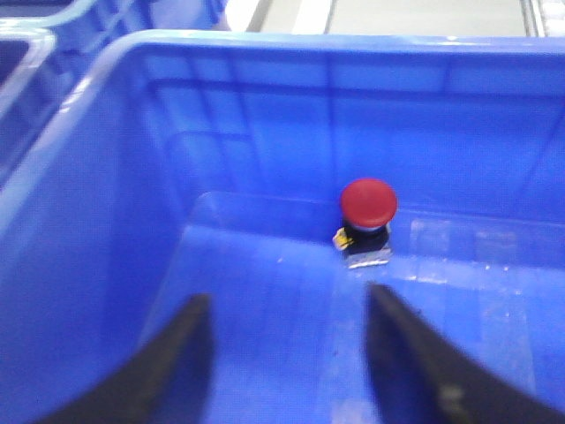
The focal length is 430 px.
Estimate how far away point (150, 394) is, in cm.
7.0
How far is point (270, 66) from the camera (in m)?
0.265
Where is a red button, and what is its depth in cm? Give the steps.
Pixel: (369, 203)
Edges: (341, 202), (396, 202)
Size in the image = 396 - 341 = 55 px
True size ≈ 3.5 cm
Distance from the camera = focal length · true size / size in the image = 430 · 3.5 / 55 = 27.4 cm
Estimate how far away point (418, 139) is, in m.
0.286
